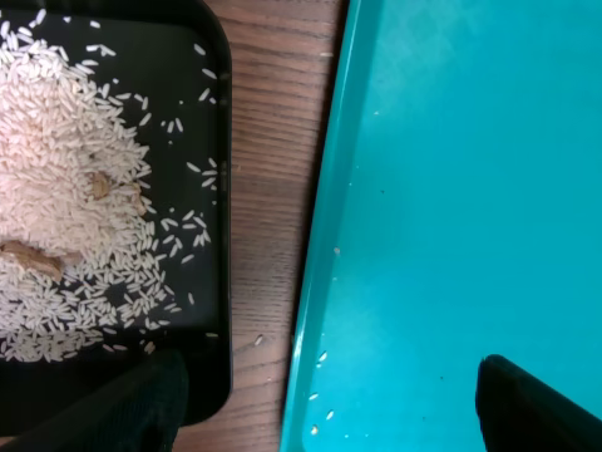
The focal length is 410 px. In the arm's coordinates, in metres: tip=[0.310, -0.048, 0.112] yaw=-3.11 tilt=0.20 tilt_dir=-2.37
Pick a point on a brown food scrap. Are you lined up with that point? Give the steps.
Brown food scrap: pixel (10, 249)
Spot straight below the gripper: (297, 218)
Offset right in the picture ≈ -0.132 m
Offset up in the picture ≈ -0.008 m
Picture right, in the arm's axes = (cos(yaw), sin(yaw)) = (cos(-3.11), sin(-3.11)) = (-1.000, -0.032)
Picture up, in the arm's axes = (-sin(yaw), cos(yaw)) = (0.032, -1.000)
Move = offset right × picture right + offset up × picture up = -0.132 × (-1.000, -0.032) + (-0.008) × (0.032, -1.000) = (0.132, 0.012) m
New position = tip + move = (0.310, -0.048) + (0.132, 0.012) = (0.442, -0.036) m
Distance to move = √(0.132² + 0.012²) = 0.133 m
Lined up (within 0.02 m)? 0.133 ≥ 0.02, so no
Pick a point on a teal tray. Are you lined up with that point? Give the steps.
Teal tray: pixel (523, 232)
Spot straight below the gripper: (297, 218)
Offset right in the picture ≈ 0.125 m
Offset up in the picture ≈ -0.012 m
Picture right, in the arm's axes = (cos(yaw), sin(yaw)) = (cos(-3.11), sin(-3.11)) = (-1.000, -0.032)
Picture up, in the arm's axes = (-sin(yaw), cos(yaw)) = (0.032, -1.000)
Move = offset right × picture right + offset up × picture up = 0.125 × (-1.000, -0.032) + (-0.012) × (0.032, -1.000) = (-0.125, 0.008) m
New position = tip + move = (0.310, -0.048) + (-0.125, 0.008) = (0.185, -0.040) m
Distance to move = √((-0.125)² + 0.008²) = 0.125 m
Lined up (within 0.02 m)? 0.125 ≥ 0.02, so no
